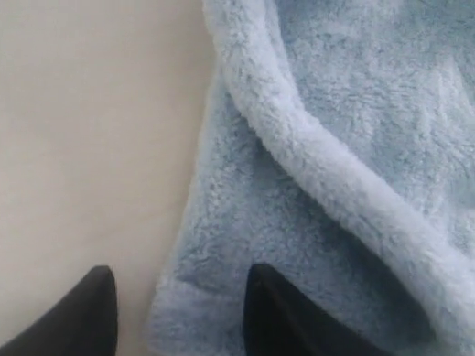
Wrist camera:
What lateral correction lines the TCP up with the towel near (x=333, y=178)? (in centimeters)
4.0cm right
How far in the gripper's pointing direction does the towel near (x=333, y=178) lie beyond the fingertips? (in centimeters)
around 1.5cm
